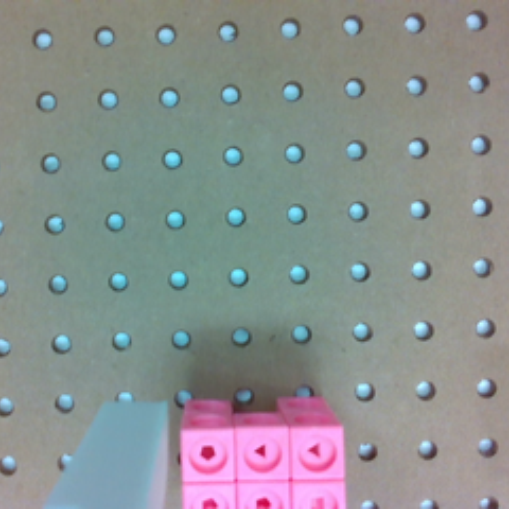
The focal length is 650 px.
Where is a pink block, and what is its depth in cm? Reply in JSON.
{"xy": [317, 429], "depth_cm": 23.4}
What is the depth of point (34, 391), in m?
0.28
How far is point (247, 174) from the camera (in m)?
0.27
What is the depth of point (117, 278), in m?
0.27
